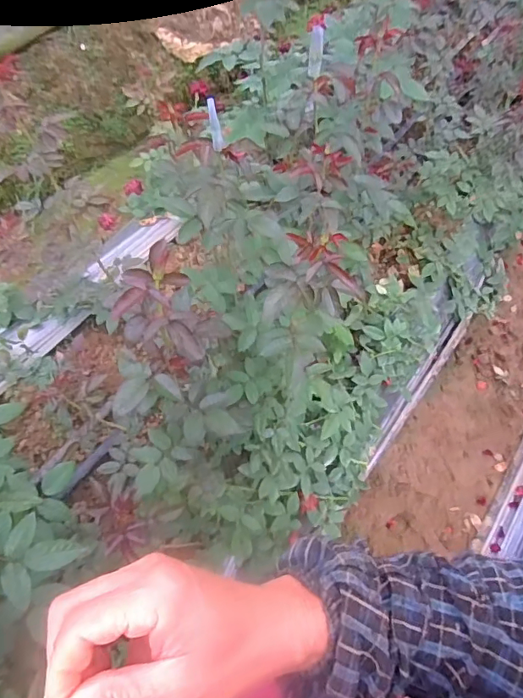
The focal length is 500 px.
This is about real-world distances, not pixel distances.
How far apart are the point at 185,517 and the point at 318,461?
292mm

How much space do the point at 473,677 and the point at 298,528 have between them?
2.626 feet

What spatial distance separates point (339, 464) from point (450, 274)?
2.077 feet

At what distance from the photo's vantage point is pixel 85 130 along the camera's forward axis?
6.244 feet

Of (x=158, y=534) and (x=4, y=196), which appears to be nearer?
(x=158, y=534)

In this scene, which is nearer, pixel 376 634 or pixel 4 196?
pixel 376 634

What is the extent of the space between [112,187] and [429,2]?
130.1cm

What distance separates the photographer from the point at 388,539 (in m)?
1.250

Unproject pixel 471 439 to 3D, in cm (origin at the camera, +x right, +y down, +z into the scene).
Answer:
(59.0, 25.3, 140.5)

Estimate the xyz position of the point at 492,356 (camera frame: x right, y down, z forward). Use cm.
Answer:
(70.9, 2.2, 154.0)

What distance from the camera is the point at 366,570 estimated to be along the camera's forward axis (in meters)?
0.266

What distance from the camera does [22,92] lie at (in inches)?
69.31

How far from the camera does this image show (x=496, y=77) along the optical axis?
140.9cm

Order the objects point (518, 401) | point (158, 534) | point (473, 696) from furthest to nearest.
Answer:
1. point (518, 401)
2. point (158, 534)
3. point (473, 696)

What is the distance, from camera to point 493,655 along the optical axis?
27.1 cm

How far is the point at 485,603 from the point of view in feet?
0.901

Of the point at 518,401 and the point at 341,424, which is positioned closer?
the point at 341,424

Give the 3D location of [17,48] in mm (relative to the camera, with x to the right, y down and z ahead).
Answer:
(-850, -1045, 1744)

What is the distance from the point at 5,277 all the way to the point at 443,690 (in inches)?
42.91

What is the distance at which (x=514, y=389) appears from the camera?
4.931 ft

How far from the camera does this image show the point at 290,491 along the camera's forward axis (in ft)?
3.353

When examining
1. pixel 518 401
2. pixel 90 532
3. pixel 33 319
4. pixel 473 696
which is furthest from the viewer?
pixel 518 401

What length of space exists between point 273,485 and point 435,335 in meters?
0.541
